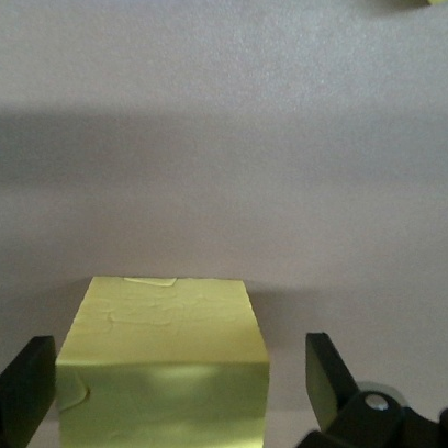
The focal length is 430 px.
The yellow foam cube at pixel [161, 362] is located 4 centimeters from the end effector's fingertips.
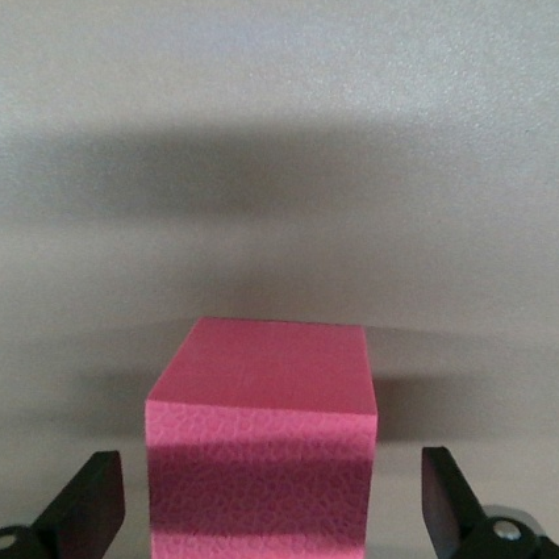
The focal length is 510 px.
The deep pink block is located 4 centimeters from the end effector's fingertips.
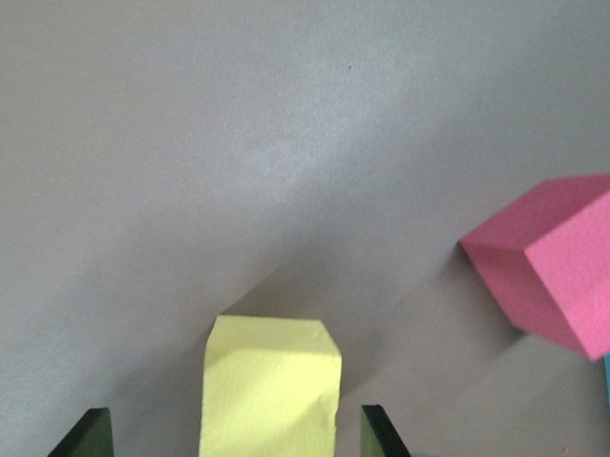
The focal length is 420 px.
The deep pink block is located 14 centimeters from the end effector's fingertips.
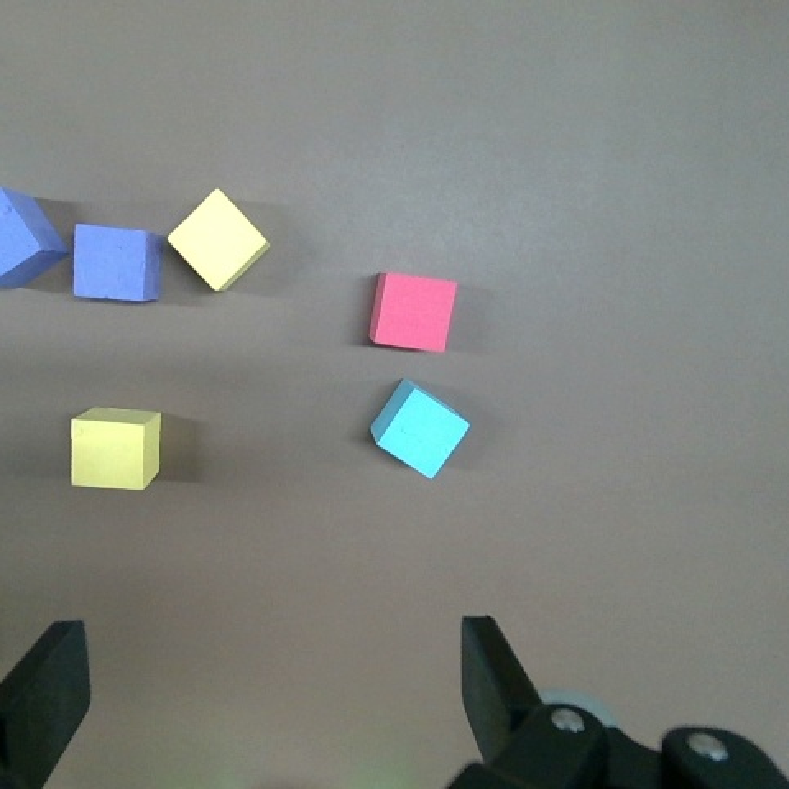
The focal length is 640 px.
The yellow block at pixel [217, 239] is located 40 centimeters from the end effector's fingertips.
